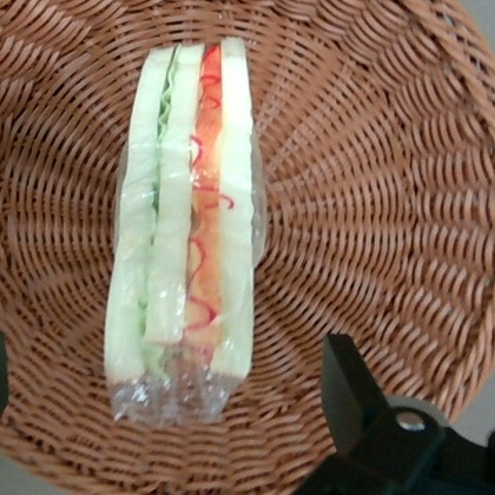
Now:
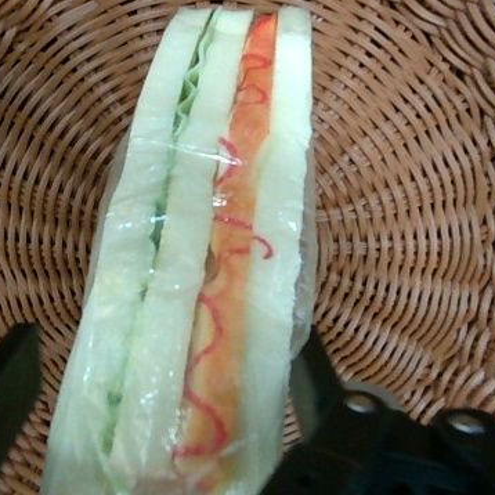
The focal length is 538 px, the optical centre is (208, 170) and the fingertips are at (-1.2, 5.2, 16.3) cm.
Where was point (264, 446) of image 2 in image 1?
[241, 319]
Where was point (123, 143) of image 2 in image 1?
[124, 151]
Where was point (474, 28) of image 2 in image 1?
[364, 33]
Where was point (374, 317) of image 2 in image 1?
[332, 258]
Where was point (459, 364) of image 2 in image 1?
[406, 287]
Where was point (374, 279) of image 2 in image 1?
[326, 229]
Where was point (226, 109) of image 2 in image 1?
[192, 116]
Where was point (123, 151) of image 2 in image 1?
[125, 155]
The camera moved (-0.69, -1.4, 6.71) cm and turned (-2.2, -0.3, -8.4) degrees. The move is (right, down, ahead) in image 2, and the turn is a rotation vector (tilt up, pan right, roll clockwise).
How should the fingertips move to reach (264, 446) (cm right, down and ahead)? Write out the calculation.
Same point in image 1: (241, 319)
Lens distortion: small
Corrected for the turn = (241, 319) rotated by (2.2, 0.3, 8.4) degrees = (223, 300)
Disparity in y = 300 - 446 = -146 px
Pixels from centre = 300 - 170 = 130 px
Depth = (focal length * move down - pixels from centre * move ahead) / disparity = (538 * (-1.4) - 130 * 6.71) / (-146) = (-753.2 - 872.3) / (-146) = -1625.5 / (-146) = 11.1 cm
Right of the camera = (x - centre x) * depth / focal length = (264 - 208) * 11.1 / 538 = 1.2 cm
Down from the camera = (y - centre y) * depth / focal length = (446 - 170) * 11.1 / 538 = 5.7 cm
From the fingertips = (right, down, depth) - fingertips = (1.2, 5.7, 11.1) - (-1.2, 5.2, 16.3) = (2.4, 0.5, -5.2) cm
Between the fingers? no
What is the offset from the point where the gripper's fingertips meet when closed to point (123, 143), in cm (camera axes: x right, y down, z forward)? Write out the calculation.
Same point in image 1: (124, 151)
Lens distortion: small
Corrected for the turn = (124, 151) rotated by (2.2, 0.3, 8.4) degrees = (132, 118)
Disparity in y = 118 - 143 = -25 px
Pixels from centre = 118 - 170 = -52 px
Depth = (focal length * move down - pixels from centre * move ahead) / disparity = (538 * (-1.4) - (-52) * 6.71) / (-25) = (-753.2 - (-348.92)) / (-25) = -404.28 / (-25) = 16.2 cm
Right of the camera = (x - centre x) * depth / focal length = (123 - 208) * 16.2 / 538 = -2.6 cm
Down from the camera = (y - centre y) * depth / focal length = (143 - 170) * 16.2 / 538 = -0.8 cm
From the fingertips = (right, down, depth) - fingertips = (-2.6, -0.8, 16.2) - (-1.2, 5.2, 16.3) = (-1.4, -6.0, -0.1) cm
Between the fingers? no
